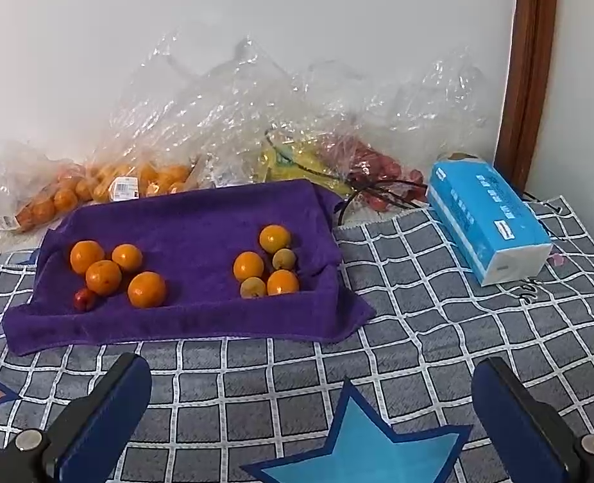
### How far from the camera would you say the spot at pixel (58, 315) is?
34.1 cm.

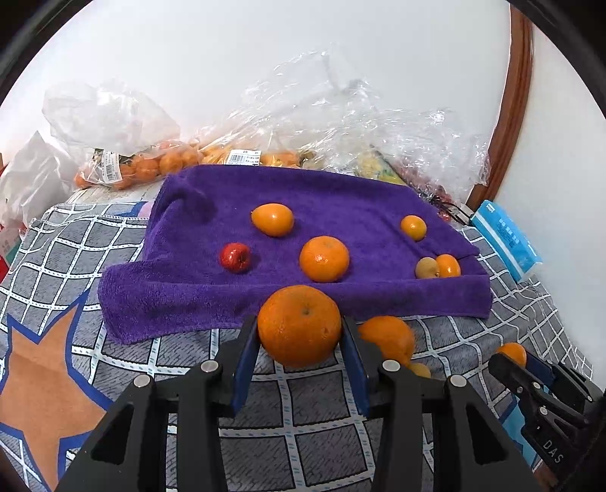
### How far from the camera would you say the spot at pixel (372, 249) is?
24.5 cm.

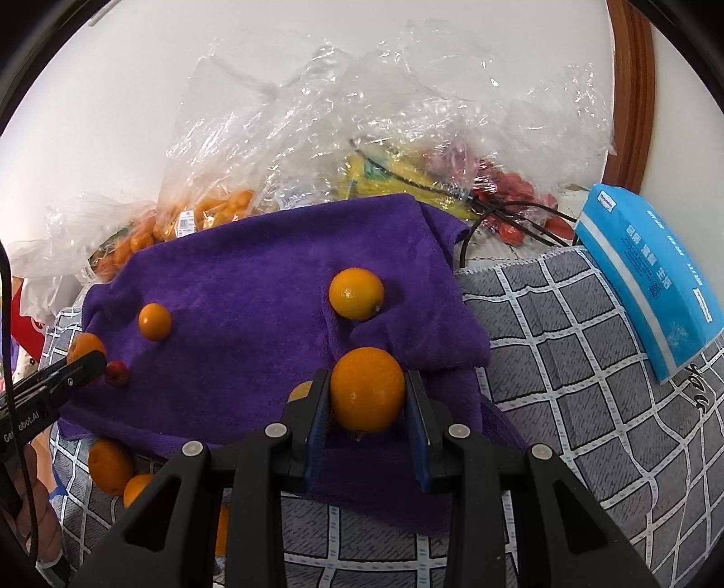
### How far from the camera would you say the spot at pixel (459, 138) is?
20.3 cm.

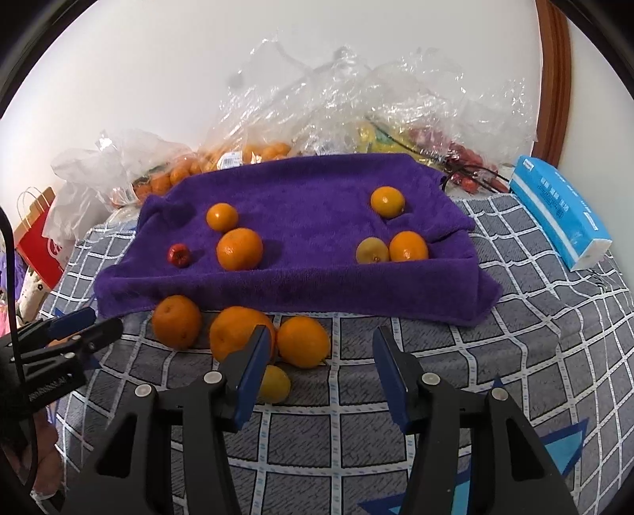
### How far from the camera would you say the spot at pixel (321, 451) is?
11.0 cm.

